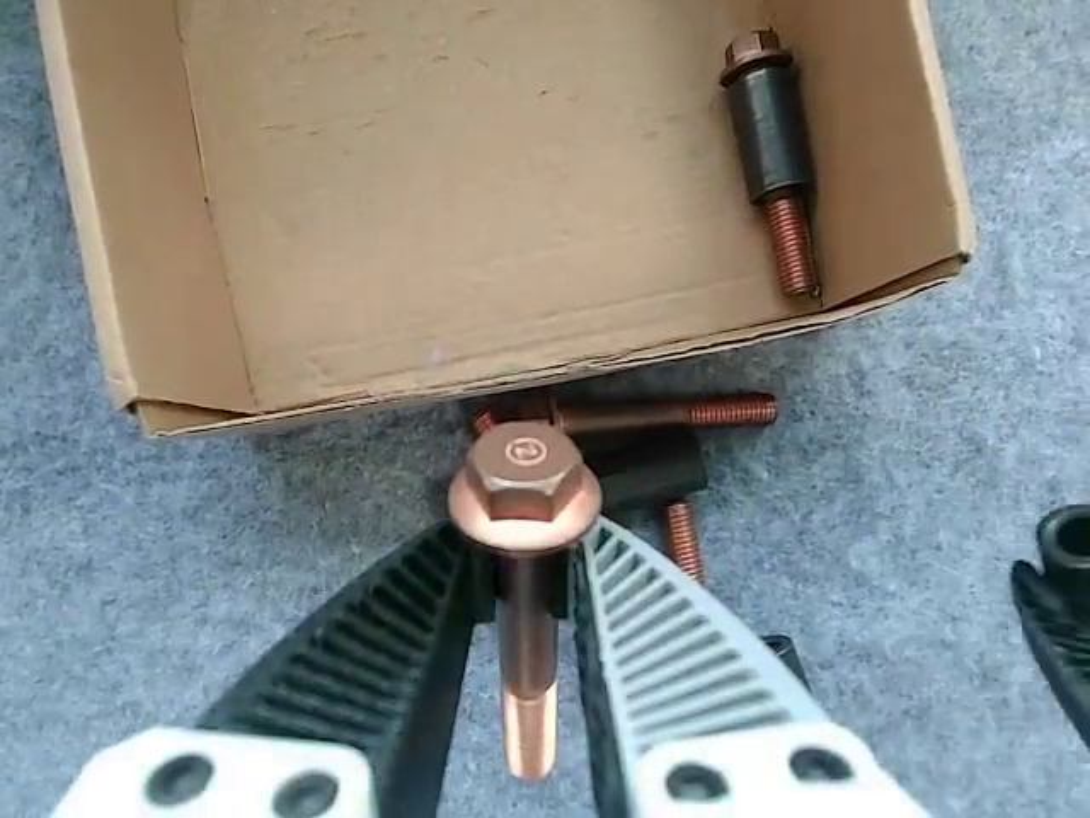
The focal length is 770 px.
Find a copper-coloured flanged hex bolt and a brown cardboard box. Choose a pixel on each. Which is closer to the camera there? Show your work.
Copper-coloured flanged hex bolt: pixel (525, 495), depth ≈ 10.7 cm
Brown cardboard box: pixel (426, 188), depth ≈ 22.0 cm
Compare the depths: 10.7 < 22.0
Closer: copper-coloured flanged hex bolt
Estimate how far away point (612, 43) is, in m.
0.22
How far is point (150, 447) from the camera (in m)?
0.22
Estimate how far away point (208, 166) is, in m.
0.22
